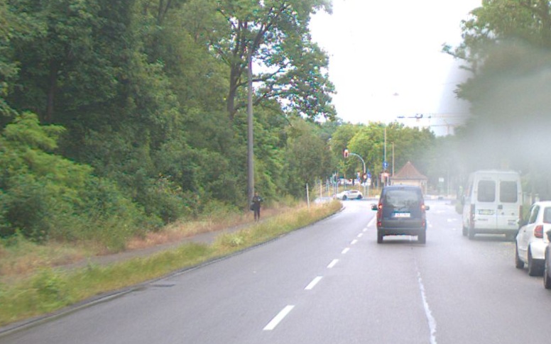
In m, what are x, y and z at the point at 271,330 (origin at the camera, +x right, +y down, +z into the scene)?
(-0.04, 1.73, 13.22)

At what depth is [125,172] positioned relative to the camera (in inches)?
2024

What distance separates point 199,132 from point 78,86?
96.5 ft

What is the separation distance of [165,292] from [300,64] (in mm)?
58109

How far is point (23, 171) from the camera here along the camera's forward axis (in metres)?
37.1

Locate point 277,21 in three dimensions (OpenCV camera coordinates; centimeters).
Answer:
(19, -943, 7618)

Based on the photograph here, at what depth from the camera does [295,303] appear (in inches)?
645

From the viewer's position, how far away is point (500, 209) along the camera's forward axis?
41.3 meters

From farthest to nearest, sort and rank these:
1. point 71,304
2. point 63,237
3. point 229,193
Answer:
point 229,193 > point 63,237 > point 71,304

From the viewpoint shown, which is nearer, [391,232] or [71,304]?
[71,304]

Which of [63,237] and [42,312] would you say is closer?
[42,312]

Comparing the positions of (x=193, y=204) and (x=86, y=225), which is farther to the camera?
(x=193, y=204)

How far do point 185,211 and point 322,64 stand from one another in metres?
25.2

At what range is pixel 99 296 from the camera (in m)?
18.8

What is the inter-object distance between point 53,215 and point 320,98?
4439 centimetres

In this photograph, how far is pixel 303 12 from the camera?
243 ft

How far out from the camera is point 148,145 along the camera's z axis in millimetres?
56529

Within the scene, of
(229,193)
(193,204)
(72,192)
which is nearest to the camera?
(72,192)

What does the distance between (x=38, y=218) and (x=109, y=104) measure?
37.3 ft

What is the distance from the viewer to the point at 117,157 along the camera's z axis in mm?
54845

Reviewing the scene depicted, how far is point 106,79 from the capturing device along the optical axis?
43926mm

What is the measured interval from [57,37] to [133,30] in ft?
11.4

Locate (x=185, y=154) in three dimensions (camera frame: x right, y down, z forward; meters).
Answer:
(-4.82, -0.90, 63.33)
